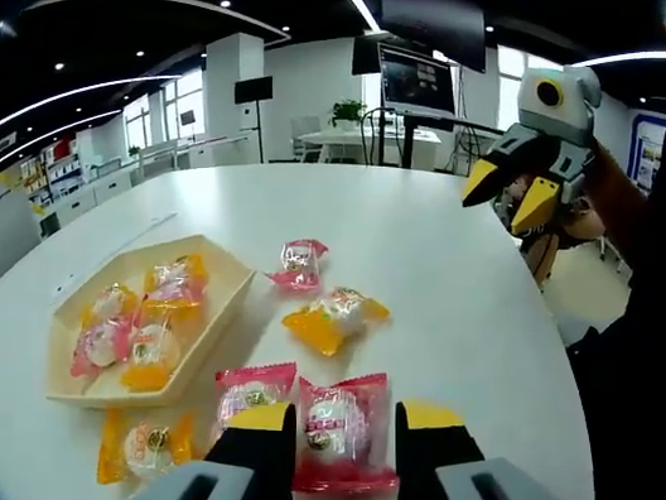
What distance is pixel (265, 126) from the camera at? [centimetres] 440.5 centimetres.
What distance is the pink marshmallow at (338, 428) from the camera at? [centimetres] 9.9 centimetres.
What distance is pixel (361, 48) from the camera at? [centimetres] 155.4 centimetres.
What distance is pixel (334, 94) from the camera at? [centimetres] 418.1 centimetres.
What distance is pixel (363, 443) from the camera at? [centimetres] 9.5 centimetres.
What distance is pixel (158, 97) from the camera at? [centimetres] 443.7 centimetres.
